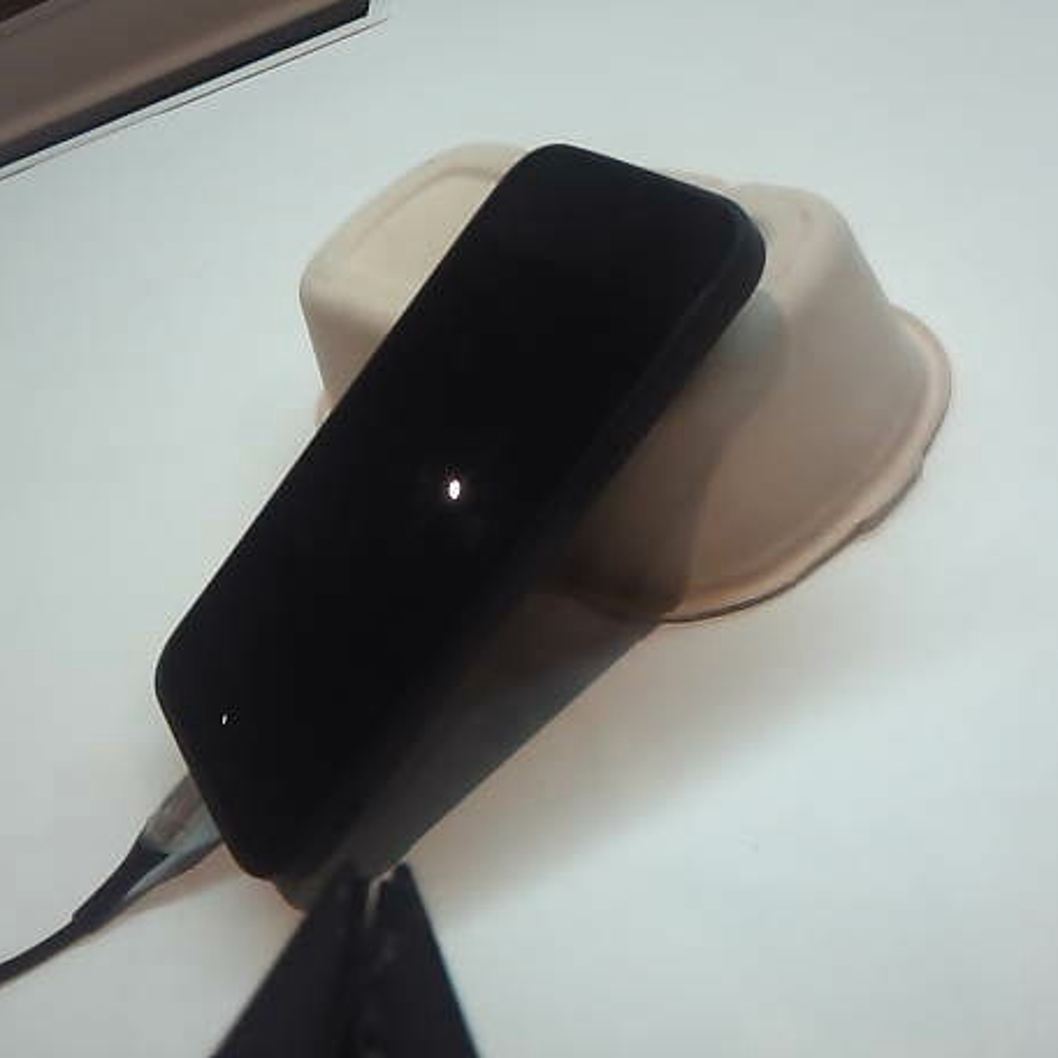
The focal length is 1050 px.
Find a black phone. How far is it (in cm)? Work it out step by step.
Position in the image: (592, 279)
Opposite edges: (206, 796), (668, 180)
Span in pixels = √((668 − 206)² + (796 − 180)²) = 770 px
Physical span ≈ 16.0 cm
Depth = focal length × physical span ÷ span in pixels = 1050 × 16.0 ÷ 770 = 21.8 cm
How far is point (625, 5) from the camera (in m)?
0.47
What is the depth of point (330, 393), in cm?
31.4
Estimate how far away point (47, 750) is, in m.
0.28
